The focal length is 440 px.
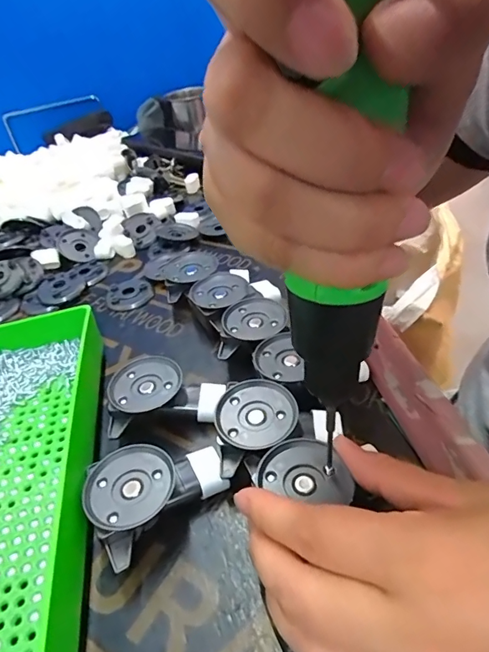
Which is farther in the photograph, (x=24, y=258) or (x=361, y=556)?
(x=24, y=258)

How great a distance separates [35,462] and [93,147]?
49.4 cm

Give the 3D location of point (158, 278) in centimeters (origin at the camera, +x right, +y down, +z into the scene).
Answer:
(-7.7, -4.3, 38.8)

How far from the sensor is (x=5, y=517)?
0.714 ft

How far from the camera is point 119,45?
0.533 metres

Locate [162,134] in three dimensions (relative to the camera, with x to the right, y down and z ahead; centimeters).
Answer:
(-12.9, -30.0, 68.4)

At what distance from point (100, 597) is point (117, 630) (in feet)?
0.055

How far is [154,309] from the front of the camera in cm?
35.9

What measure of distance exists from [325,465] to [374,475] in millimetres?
25

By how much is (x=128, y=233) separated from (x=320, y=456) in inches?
12.86

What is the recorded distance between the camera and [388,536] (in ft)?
0.453

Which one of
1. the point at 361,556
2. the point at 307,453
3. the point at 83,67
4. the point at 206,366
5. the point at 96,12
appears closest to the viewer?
the point at 361,556

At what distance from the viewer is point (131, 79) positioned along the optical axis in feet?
1.973

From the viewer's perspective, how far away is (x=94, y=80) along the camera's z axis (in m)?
0.553

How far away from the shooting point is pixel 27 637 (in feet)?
0.579

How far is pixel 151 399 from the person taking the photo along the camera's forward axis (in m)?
0.249

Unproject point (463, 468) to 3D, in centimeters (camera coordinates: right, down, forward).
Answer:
(10.4, 6.7, 20.7)

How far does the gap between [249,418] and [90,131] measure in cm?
56.9

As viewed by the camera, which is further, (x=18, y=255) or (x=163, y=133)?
(x=163, y=133)

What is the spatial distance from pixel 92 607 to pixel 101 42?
554mm

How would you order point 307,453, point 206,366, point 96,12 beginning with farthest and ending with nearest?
point 96,12
point 206,366
point 307,453

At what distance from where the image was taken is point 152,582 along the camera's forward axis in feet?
0.647

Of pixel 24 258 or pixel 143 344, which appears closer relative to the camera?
pixel 143 344
